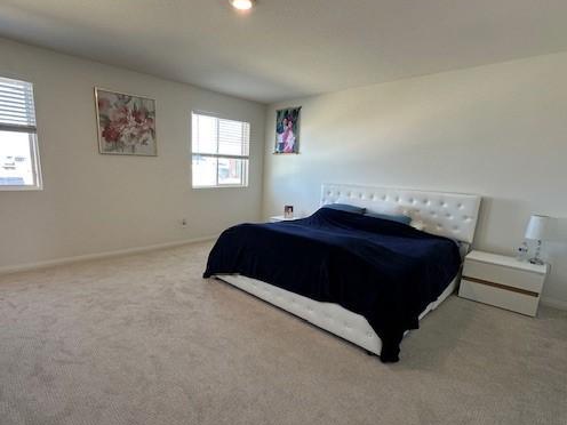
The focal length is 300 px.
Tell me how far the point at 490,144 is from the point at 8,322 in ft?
15.5

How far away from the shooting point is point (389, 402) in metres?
1.66

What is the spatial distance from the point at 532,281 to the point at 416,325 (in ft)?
4.65

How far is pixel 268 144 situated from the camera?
18.3 feet

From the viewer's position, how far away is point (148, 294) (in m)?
2.74

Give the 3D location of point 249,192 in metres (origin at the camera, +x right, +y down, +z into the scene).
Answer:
(-0.66, -0.35, 5.54)

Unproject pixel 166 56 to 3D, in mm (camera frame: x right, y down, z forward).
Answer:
(-1280, -1665, 3223)

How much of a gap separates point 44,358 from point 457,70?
4590 millimetres

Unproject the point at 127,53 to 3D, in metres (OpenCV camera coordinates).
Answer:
(-1.67, -1.68, 3.14)

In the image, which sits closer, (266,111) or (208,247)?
(208,247)

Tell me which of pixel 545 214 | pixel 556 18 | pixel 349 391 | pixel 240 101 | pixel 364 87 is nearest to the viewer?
pixel 349 391

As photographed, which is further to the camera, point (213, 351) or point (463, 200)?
point (463, 200)

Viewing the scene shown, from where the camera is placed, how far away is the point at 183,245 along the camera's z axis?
15.0 ft

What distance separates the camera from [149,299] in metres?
2.63

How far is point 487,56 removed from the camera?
3.18 m

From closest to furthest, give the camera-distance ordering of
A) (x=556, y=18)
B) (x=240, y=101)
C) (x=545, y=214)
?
1. (x=556, y=18)
2. (x=545, y=214)
3. (x=240, y=101)

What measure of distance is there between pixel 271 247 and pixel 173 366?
1.27 metres

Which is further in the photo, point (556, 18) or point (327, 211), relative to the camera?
point (327, 211)

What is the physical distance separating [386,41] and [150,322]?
3117 mm

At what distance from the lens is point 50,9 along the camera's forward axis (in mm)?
2258

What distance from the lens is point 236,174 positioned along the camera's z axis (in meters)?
5.36

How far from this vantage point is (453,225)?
3596 mm

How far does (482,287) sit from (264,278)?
214 centimetres
